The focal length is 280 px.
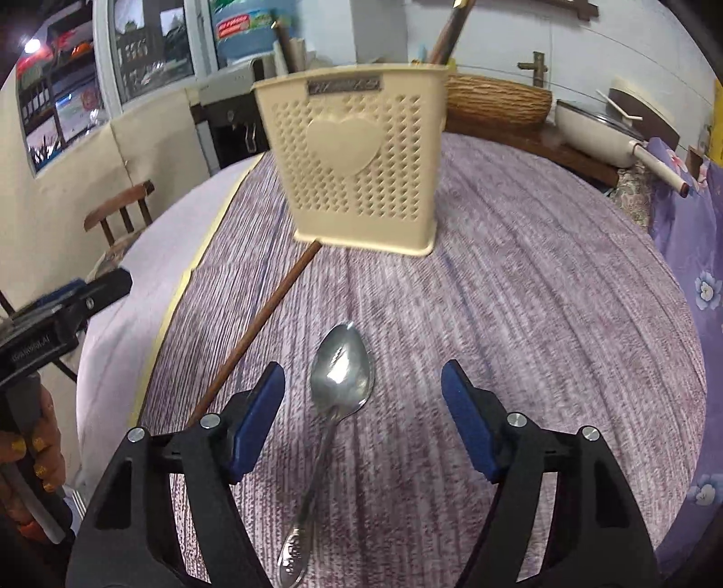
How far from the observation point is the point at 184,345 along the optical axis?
185mm

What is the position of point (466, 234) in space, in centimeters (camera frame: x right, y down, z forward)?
(10.1, -5.6, 25.2)

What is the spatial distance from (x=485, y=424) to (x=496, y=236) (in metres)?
0.224

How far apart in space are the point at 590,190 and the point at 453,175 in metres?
0.266

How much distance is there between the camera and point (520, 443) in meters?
0.060

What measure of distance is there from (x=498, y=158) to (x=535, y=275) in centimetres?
31.4

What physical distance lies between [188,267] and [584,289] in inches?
15.37

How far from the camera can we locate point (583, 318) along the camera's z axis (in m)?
0.172

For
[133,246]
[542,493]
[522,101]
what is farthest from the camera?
[522,101]

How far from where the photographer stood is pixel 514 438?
6.3 centimetres

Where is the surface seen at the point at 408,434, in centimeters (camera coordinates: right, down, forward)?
(2.5, 7.7, 13.4)

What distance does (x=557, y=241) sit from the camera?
240 mm

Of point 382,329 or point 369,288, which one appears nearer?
point 382,329

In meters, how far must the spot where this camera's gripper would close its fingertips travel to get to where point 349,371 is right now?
0.022

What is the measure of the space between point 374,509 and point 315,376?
82 millimetres

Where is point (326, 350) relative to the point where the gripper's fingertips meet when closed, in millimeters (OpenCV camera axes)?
(-22, -3, 29)

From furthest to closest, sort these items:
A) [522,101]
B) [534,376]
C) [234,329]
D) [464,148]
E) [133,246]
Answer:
[522,101]
[464,148]
[133,246]
[234,329]
[534,376]

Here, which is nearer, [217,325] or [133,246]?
[217,325]

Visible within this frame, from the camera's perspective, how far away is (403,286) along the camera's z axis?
0.211 m

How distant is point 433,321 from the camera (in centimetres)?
18.6

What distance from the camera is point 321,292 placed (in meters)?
0.213

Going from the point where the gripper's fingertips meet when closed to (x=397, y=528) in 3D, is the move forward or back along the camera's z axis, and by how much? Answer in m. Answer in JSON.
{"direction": "back", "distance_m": 0.031}

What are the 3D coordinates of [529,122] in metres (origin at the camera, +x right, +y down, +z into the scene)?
(0.464, -0.470, 0.561)

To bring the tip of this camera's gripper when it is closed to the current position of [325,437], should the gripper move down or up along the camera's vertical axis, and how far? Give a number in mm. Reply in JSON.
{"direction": "down", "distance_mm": 43}

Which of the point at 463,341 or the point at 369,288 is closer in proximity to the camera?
the point at 463,341

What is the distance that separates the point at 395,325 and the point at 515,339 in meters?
0.085

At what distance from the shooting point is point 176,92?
1.976ft
